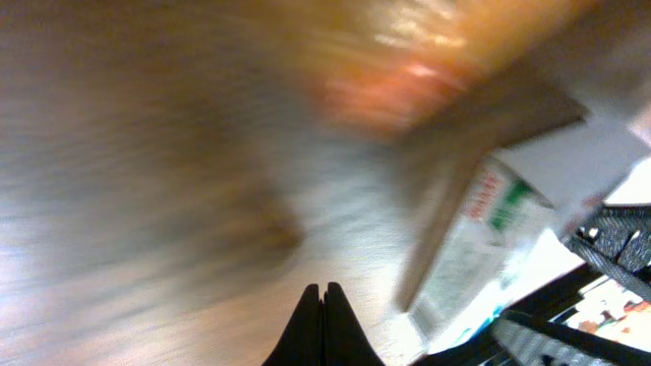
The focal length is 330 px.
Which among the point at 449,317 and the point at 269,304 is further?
the point at 449,317

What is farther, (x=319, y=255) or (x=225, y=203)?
(x=319, y=255)

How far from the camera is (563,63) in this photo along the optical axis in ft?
0.280

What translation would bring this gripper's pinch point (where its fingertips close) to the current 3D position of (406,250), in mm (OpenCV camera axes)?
(29, -10, 22)

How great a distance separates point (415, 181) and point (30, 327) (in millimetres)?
93

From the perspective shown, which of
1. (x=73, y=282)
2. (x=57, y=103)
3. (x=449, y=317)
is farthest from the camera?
(x=449, y=317)

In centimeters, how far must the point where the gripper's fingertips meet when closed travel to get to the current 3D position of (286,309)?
2.2

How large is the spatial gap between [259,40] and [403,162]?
48mm

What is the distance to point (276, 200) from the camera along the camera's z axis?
0.237ft

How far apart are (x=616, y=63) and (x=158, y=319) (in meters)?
0.149

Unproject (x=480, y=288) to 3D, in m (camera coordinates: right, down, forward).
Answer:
(0.056, 0.038, 0.120)

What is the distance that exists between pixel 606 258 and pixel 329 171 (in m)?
0.162

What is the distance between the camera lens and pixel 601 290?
0.373m

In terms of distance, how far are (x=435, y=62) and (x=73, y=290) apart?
0.278 ft

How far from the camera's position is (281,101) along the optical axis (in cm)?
5.7

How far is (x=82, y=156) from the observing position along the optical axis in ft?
0.157

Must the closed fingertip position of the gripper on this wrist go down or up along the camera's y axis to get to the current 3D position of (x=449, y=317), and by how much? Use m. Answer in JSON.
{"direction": "down", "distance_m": 0.024}

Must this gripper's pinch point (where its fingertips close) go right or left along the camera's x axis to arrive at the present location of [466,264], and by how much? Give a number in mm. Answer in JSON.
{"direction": "right", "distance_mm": 50}

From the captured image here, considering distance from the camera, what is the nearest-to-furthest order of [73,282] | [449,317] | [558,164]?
1. [73,282]
2. [558,164]
3. [449,317]

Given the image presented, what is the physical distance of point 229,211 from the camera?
69 millimetres

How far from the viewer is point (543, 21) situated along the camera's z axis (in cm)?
7.1

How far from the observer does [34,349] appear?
0.071 meters

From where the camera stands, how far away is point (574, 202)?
0.089m

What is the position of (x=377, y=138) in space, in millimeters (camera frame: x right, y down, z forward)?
(11, -10, 73)

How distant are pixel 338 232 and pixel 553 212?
0.193ft

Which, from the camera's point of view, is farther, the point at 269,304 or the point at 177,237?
the point at 269,304

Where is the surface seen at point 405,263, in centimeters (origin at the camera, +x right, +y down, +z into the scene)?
(3.0, 3.0, 12.5)
